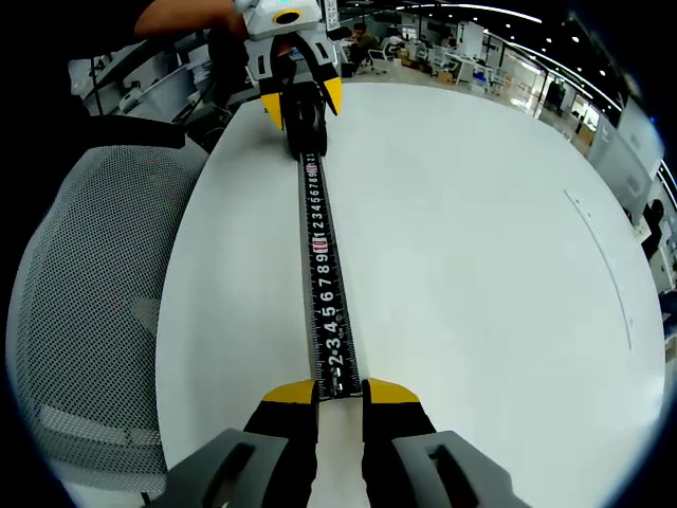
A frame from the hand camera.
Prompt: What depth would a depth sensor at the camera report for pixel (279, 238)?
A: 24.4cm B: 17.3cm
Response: B

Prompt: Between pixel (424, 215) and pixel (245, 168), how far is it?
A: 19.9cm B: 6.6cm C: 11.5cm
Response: A

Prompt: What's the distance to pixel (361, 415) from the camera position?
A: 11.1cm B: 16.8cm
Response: A

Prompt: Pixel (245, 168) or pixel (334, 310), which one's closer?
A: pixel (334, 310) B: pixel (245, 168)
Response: A

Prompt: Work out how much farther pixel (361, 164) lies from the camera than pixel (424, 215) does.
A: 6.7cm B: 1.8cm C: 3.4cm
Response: C

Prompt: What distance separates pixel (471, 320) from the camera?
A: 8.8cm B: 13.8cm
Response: B

